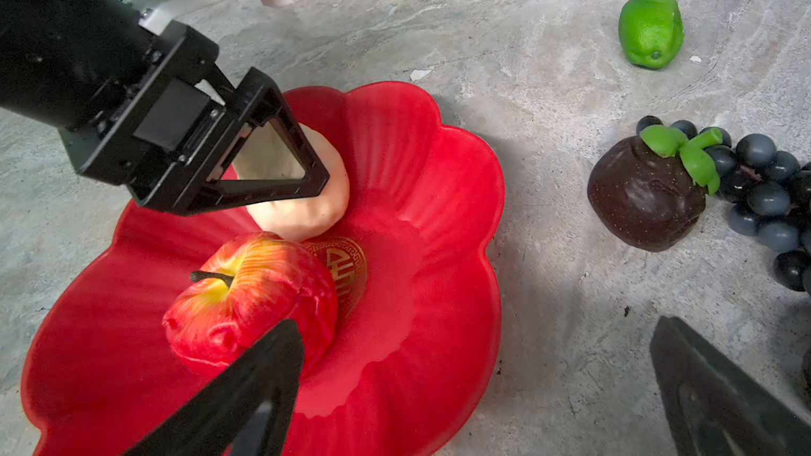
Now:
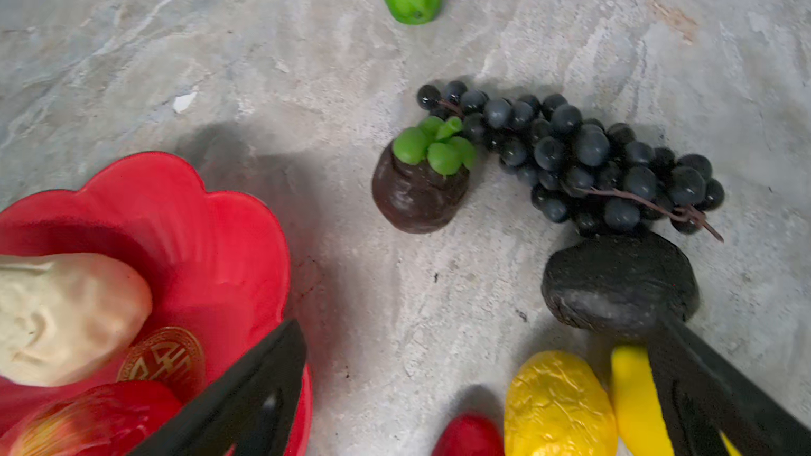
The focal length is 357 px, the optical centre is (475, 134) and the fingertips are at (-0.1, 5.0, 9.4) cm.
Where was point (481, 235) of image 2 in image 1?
[692, 288]
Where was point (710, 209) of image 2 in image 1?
out of view
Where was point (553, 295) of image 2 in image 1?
out of view
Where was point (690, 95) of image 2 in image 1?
out of view
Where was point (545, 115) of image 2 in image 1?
out of view
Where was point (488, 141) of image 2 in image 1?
[727, 185]
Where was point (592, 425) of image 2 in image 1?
out of view
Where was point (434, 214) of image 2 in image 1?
[670, 221]
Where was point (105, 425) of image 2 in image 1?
[302, 273]
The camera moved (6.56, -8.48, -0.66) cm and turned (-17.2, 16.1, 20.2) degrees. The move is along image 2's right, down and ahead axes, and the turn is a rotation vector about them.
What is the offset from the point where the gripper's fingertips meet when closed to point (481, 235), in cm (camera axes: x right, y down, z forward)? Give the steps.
Same point in image 1: (692, 288)
Lens distortion: small
With the camera's turn undone = (692, 288) rotated by (17.2, -16.1, -20.2) degrees = (581, 110)
Shift in y = 110 - 235 = -125 px
Pixels from centre = 110 - 134 = -24 px
Depth = (focal length × move down - pixels from centre × move ahead) / shift = (357 × (-8.48) - (-24) × (-0.66)) / (-125) = (-3027.36 - 15.84) / (-125) = -3043.2 / (-125) = 24.3 cm
Right of the camera ≈ 0.3 cm
Down from the camera ≈ 6.5 cm
From the fingertips = (right, down, depth) - fingertips = (0.3, 6.5, 24.3) - (-0.1, 5.0, 9.4) = (0.4, 1.5, 14.9) cm
Between the fingers? no
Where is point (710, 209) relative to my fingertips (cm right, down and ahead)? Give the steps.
Same point in image 1: out of view, so can't triangulate
Estimated depth ≈ 19.9 cm
Right of the camera ≈ 13.0 cm
Down from the camera ≈ 3.9 cm
From the fingertips = (right, down, depth) - fingertips = (13.0, 3.9, 19.9) - (-0.1, 5.0, 9.4) = (13.1, -1.1, 10.5) cm
Between the fingers? no
